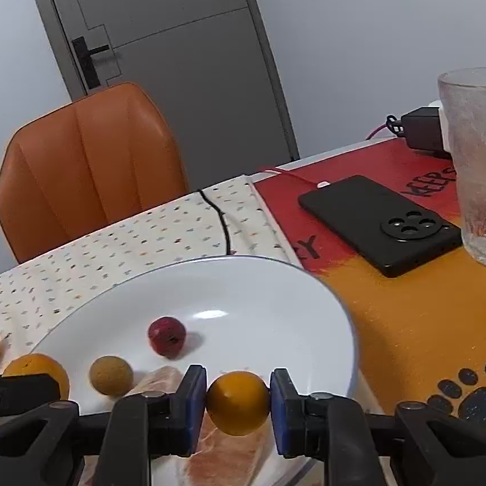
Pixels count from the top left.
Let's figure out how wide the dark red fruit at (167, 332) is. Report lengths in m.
0.024 m.
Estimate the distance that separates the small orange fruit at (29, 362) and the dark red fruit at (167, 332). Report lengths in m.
0.089 m.
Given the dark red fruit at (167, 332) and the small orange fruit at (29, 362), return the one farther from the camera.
The dark red fruit.
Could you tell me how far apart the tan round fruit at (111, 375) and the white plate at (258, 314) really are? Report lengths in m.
0.099 m.
